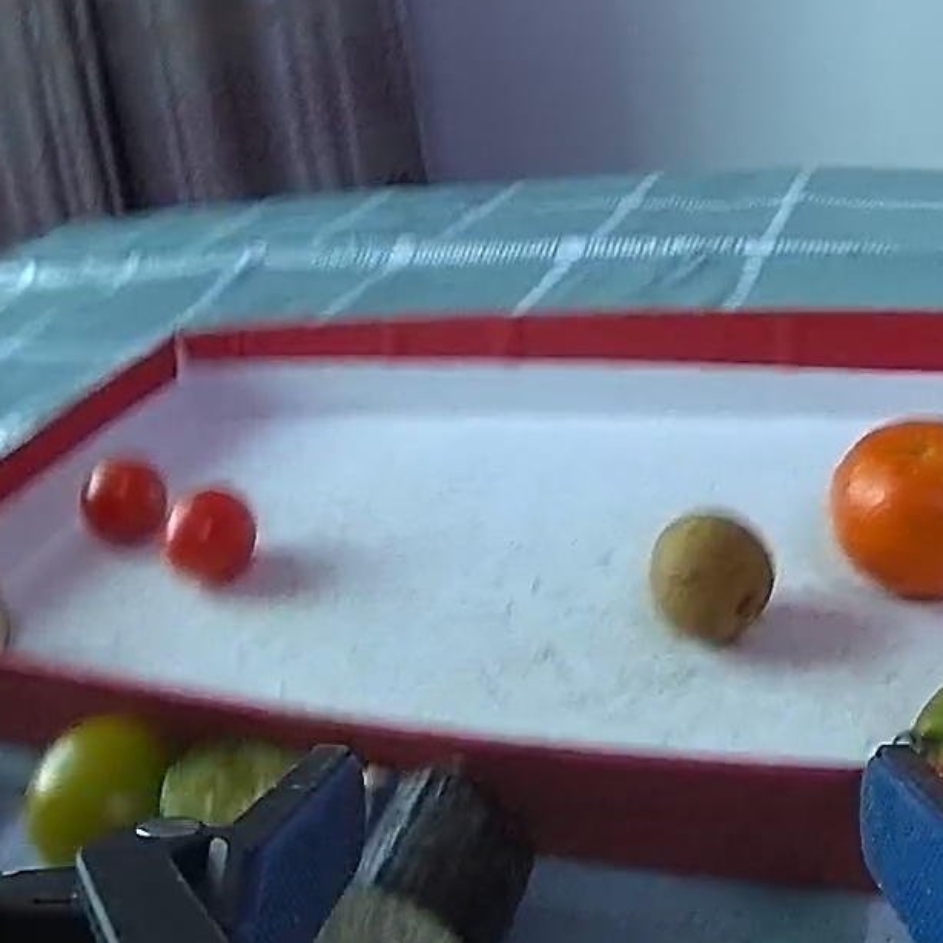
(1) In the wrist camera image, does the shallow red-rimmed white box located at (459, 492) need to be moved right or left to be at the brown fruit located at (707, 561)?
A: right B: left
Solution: A
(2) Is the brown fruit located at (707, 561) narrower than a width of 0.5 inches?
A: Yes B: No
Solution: B
